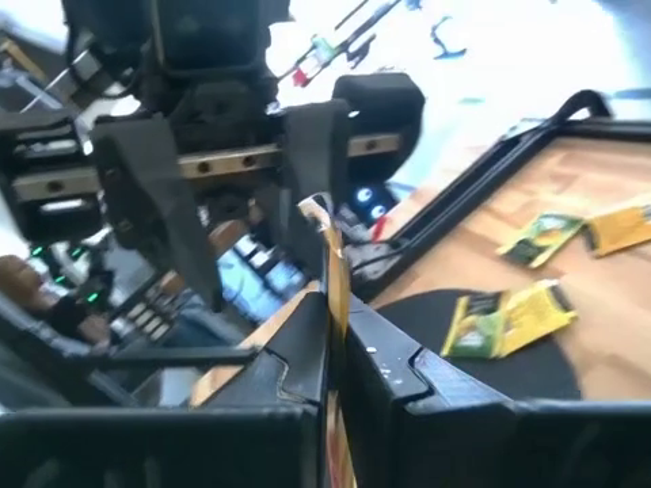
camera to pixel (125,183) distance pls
around 0.164 m
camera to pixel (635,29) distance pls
around 2.559 m
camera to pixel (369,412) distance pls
around 0.077 m
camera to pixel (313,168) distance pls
around 0.178 m
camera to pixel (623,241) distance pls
around 0.439 m
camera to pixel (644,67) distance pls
around 2.228 m
